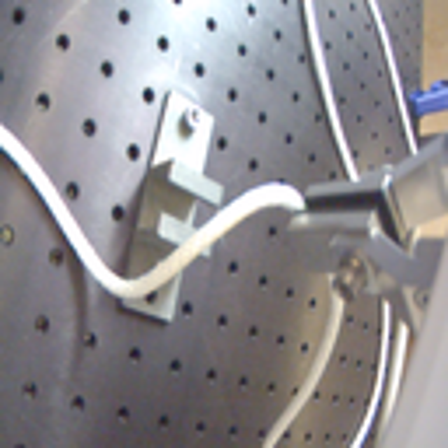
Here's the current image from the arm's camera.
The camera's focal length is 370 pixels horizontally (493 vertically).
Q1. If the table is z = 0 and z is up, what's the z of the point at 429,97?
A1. roughly 0.7 in

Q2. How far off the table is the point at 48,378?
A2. roughly 0.0 in

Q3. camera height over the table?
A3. roughly 6.9 in

